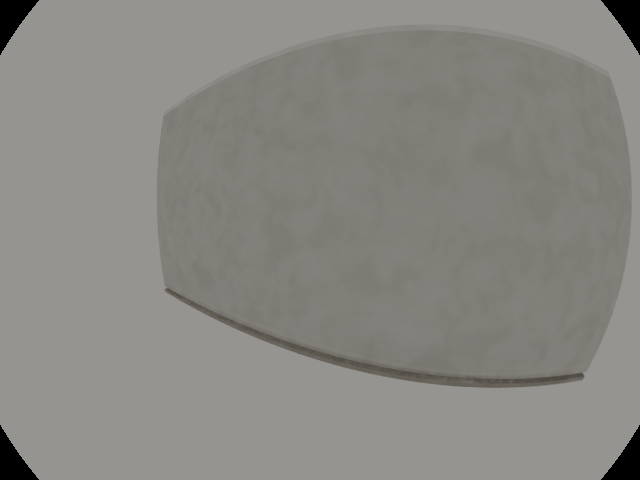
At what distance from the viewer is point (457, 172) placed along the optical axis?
4.277 feet

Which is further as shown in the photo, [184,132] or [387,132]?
[184,132]

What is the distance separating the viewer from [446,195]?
136.5 centimetres

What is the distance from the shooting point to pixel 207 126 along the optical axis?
225.3 centimetres

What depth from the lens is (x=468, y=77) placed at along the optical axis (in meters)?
1.105

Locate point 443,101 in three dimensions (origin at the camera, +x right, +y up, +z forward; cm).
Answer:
(91.0, 102.0, 124.2)

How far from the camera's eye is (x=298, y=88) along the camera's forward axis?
5.582 feet

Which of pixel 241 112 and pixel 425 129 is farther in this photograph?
pixel 241 112

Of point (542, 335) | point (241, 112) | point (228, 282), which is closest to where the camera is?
point (542, 335)

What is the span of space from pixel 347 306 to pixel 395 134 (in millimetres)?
1418

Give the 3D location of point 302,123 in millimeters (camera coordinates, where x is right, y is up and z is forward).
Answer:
(-151, 1005, 1739)

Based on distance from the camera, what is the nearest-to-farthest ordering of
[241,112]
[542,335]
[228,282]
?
[542,335] < [241,112] < [228,282]

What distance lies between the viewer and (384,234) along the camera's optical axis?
5.241ft

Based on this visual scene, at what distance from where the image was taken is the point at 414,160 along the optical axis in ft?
4.668

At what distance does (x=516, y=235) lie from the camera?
1162 mm

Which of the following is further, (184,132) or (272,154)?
(184,132)

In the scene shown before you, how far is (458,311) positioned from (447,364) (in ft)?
1.722

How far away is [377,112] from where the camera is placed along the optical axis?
4.821ft

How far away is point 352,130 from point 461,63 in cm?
111.2

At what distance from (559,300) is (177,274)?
15.045 feet

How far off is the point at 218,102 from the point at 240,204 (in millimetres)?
1364

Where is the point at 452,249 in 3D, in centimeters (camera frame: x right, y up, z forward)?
(94.5, -6.8, 139.6)

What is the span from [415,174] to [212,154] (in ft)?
7.090
